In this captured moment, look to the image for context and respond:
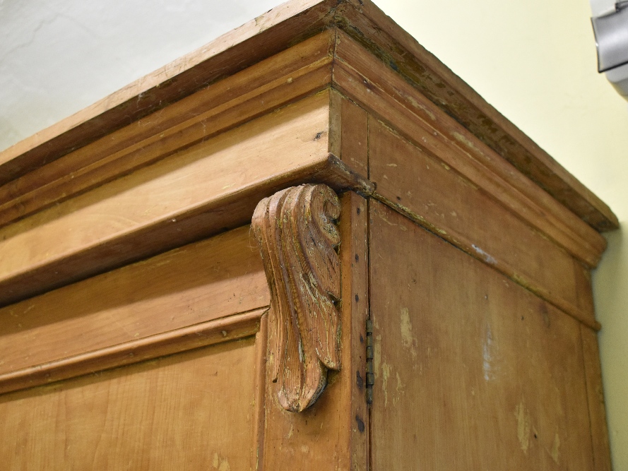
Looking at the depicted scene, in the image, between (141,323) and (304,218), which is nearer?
(304,218)

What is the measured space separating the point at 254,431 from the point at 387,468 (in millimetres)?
128

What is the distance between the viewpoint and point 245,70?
0.69 metres

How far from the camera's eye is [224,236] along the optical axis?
0.74 m

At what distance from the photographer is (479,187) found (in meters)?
0.82

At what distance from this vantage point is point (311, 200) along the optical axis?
23.4 inches

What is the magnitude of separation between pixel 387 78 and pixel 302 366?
1.03 ft

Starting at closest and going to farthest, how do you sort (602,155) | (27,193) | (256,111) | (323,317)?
(323,317)
(256,111)
(27,193)
(602,155)

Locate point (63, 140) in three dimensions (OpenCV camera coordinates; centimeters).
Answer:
(-31, -12, 82)

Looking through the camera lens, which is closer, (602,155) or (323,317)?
(323,317)

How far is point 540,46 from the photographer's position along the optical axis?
1.26m

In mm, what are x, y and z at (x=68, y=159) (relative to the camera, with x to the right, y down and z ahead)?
(-312, -97, 848)

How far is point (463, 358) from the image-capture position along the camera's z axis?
71 centimetres

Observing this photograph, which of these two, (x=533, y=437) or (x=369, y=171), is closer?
(x=369, y=171)

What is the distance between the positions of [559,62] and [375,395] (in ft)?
2.95

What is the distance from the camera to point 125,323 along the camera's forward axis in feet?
2.58

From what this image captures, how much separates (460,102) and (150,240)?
0.39 metres

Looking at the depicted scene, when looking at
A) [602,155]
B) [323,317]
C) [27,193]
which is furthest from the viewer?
[602,155]

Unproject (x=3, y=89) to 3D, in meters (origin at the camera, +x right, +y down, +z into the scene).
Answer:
(-0.89, -0.42, 1.91)

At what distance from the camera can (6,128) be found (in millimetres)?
1982

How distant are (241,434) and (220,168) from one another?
0.90 ft

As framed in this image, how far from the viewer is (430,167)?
2.46 feet

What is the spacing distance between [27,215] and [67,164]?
13 cm
